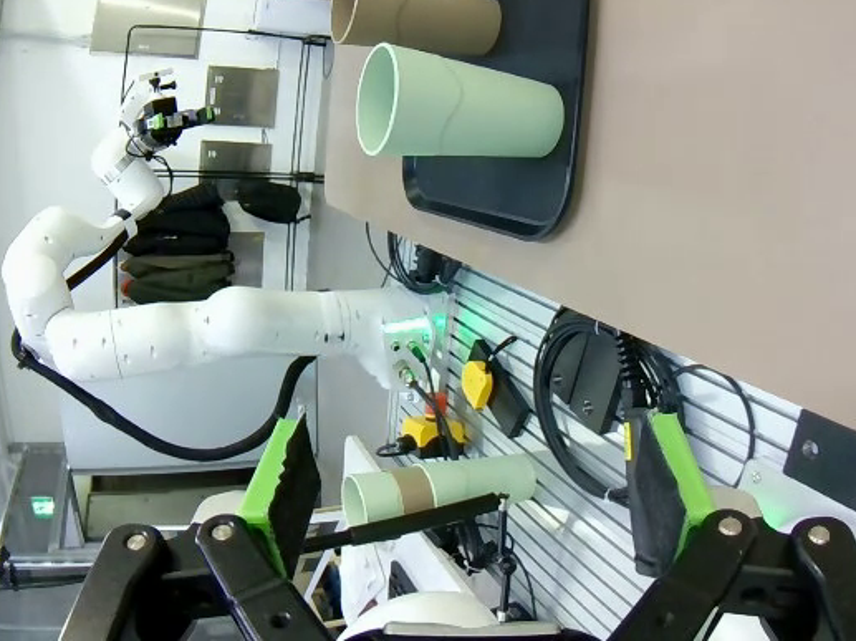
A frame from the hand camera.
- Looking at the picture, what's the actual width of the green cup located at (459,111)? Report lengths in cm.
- about 7.4 centimeters
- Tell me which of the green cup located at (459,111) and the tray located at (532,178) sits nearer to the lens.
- the green cup
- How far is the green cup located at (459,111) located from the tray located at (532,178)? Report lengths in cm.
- about 12.3 centimeters
